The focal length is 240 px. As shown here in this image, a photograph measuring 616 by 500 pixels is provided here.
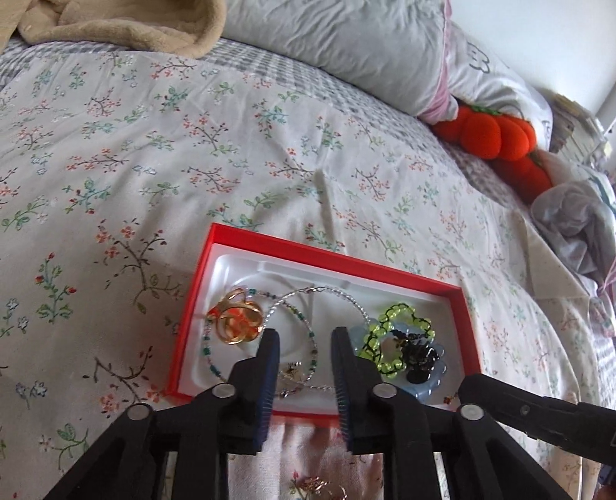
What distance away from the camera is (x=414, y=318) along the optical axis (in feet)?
0.546

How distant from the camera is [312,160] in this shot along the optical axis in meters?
0.320

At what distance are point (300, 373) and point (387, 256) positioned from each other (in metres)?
0.155

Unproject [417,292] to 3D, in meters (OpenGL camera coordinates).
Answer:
(0.074, -0.023, -0.179)

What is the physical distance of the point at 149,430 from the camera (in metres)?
0.058

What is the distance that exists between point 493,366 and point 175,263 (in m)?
0.287

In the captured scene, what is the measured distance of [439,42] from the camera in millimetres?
437

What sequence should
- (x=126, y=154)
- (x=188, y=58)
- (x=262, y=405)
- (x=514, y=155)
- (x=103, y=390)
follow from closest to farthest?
(x=262, y=405) < (x=103, y=390) < (x=126, y=154) < (x=188, y=58) < (x=514, y=155)

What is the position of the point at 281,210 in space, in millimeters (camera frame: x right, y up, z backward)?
(-22, 39, -228)

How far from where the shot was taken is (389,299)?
168 millimetres

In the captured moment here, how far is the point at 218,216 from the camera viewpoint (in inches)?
8.15

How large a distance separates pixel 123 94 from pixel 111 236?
21.9 cm

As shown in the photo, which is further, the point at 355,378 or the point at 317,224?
the point at 317,224

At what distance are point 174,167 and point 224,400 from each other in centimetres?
21.5

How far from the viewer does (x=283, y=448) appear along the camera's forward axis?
132 mm

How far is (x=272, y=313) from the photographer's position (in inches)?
5.28

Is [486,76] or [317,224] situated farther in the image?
[486,76]

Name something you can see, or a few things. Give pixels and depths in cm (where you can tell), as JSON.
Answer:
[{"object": "red box", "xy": [469, 327], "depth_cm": 16.5}, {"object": "green bead bracelet", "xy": [385, 368]}, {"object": "orange plush pumpkin", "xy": [493, 135], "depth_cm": 55.3}]
